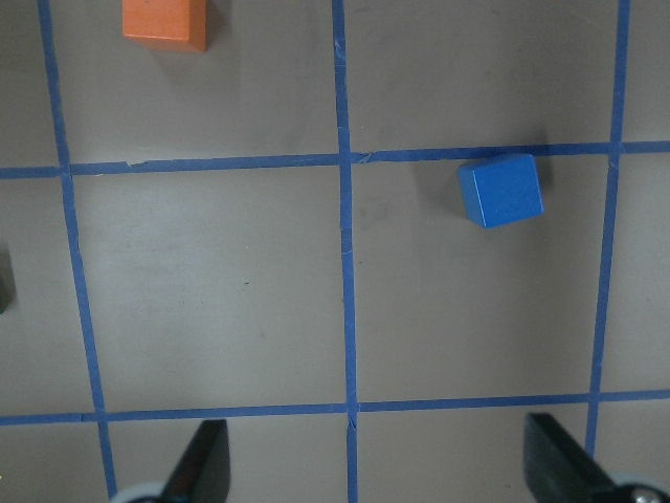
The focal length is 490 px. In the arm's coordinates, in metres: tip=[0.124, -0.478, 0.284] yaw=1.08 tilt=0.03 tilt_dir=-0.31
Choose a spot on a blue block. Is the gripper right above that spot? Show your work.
Blue block: pixel (500, 193)
Spot straight below the gripper: (349, 269)
Error right in the picture ≈ 0.119 m
Error up in the picture ≈ 0.067 m
Picture right, in the arm's axes = (cos(yaw), sin(yaw)) = (cos(1.08), sin(1.08)) = (0.471, 0.882)
Picture up, in the arm's axes = (-sin(yaw), cos(yaw)) = (-0.882, 0.471)
Move = error right * picture right + error up * picture up = 0.119 * (0.471, 0.882) + 0.067 * (-0.882, 0.471) = (-0.003, 0.137) m
Target = tip + move = (0.124, -0.478) + (-0.003, 0.137) = (0.121, -0.341) m
Distance to move = sqrt((-0.003)^2 + 0.137^2) = 0.137 m
Lined up (within 0.02 m)? 0.137 >= 0.02, so no
